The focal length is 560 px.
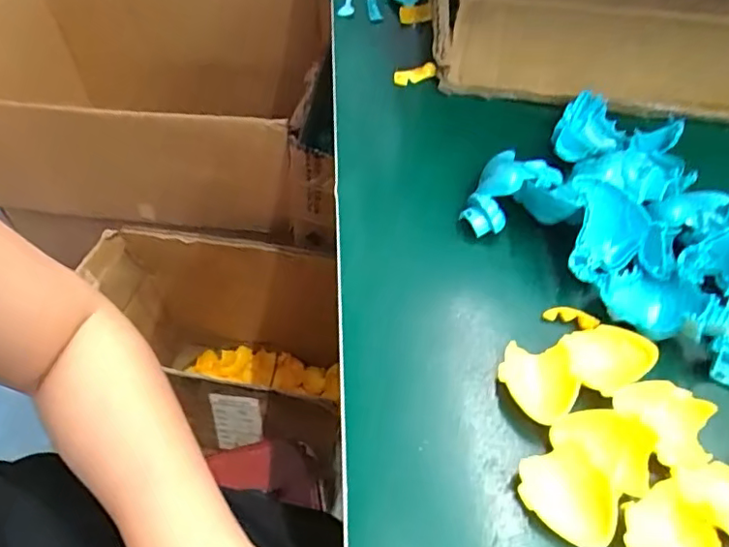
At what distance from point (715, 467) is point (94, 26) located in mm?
1418

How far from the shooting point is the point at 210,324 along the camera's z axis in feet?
3.373

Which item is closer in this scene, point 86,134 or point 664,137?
point 664,137

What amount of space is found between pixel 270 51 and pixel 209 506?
1.174 m

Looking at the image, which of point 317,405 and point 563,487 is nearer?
point 563,487

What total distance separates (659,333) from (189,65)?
1.329 metres

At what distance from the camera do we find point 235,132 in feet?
2.769

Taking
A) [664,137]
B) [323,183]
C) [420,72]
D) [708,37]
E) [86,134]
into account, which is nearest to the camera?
[664,137]

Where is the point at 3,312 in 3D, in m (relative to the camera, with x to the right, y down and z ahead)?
(-0.182, 0.020, 0.274)

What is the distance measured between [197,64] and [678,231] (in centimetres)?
126.5

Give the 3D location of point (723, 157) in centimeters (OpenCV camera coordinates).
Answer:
(28.0, -9.0, 45.3)

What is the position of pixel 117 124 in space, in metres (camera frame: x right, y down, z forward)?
(-0.396, -0.237, 0.893)

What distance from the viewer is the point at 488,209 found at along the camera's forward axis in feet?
1.158

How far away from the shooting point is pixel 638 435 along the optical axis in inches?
10.22

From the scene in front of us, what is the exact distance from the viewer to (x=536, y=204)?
1.140ft

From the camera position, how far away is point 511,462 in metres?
0.278

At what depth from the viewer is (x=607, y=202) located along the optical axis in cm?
33.4

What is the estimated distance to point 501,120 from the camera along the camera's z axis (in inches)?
18.31

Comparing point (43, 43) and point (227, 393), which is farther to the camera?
point (43, 43)

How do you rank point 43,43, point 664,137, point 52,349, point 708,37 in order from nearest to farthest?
point 52,349
point 664,137
point 708,37
point 43,43

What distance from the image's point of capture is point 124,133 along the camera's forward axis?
0.899 m

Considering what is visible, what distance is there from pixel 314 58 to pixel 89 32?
0.542 m

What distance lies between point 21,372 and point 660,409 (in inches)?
13.52
